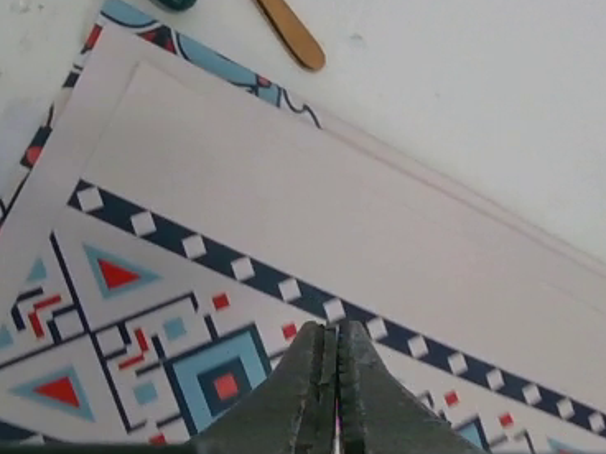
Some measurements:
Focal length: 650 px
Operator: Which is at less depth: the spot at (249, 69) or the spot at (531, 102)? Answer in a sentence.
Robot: Looking at the spot at (249, 69) and the spot at (531, 102), what sits nearer the lens is the spot at (249, 69).
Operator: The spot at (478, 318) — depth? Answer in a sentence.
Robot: The distance from the camera to the spot at (478, 318) comes out to 25.3 centimeters.
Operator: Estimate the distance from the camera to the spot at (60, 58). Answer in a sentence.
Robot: The spot at (60, 58) is at a depth of 21.9 centimeters.
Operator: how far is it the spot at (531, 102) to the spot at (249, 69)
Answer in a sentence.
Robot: Measured point to point, the spot at (531, 102) and the spot at (249, 69) are 12.4 centimeters apart.
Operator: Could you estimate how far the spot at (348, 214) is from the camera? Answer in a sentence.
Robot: The estimated depth of the spot at (348, 214) from the camera is 24.2 centimeters.
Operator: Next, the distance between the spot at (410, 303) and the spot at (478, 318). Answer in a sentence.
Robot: A straight line from the spot at (410, 303) to the spot at (478, 318) would be 3.1 centimeters long.
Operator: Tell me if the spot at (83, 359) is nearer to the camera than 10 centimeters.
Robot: no
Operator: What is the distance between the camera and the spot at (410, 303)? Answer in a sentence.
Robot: The depth of the spot at (410, 303) is 24.5 centimeters.
